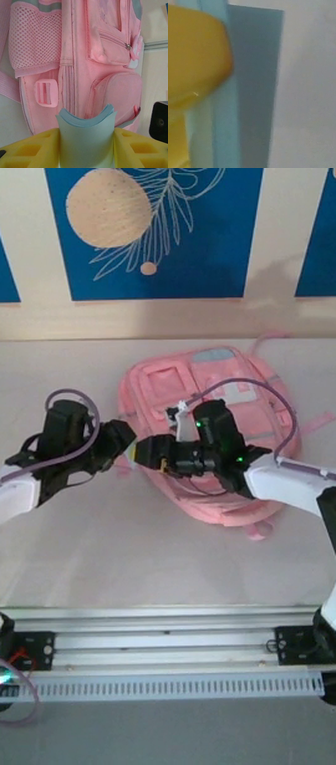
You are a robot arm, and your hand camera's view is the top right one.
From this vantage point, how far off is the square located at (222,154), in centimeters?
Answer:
7.6 cm.
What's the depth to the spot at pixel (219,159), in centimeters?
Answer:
7.6 cm.
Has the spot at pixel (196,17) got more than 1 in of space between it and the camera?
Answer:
Yes.
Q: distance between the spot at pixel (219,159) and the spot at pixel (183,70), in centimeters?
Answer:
2.3 cm.
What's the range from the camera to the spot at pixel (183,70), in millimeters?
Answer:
67 mm.
